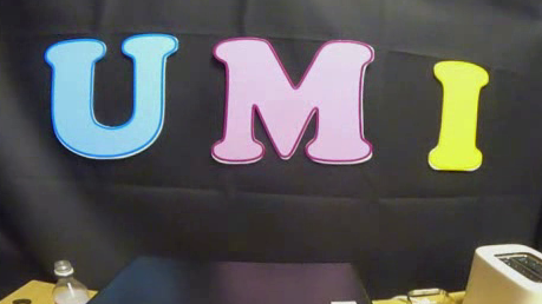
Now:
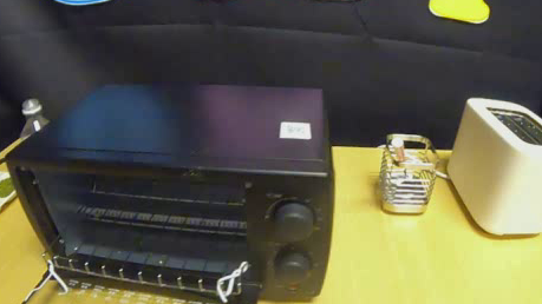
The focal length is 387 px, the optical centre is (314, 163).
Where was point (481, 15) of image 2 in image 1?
[475, 162]
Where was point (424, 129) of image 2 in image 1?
[434, 274]
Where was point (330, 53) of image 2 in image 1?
[339, 212]
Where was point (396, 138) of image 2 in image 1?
[416, 293]
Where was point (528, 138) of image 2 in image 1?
[535, 276]
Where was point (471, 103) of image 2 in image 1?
[479, 252]
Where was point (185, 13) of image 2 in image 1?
[200, 177]
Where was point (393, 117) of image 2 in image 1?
[401, 265]
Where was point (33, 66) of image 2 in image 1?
[45, 215]
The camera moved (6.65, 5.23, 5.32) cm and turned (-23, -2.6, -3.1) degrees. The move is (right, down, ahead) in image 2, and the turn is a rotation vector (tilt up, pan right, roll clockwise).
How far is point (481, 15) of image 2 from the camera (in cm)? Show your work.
Same point in image 1: (475, 162)
Lens distortion: too large to triangulate
Depth by eye ≈ 79.9 cm
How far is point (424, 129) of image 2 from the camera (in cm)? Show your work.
Same point in image 1: (434, 274)
Lens distortion: too large to triangulate
Depth by eye ≈ 92.7 cm
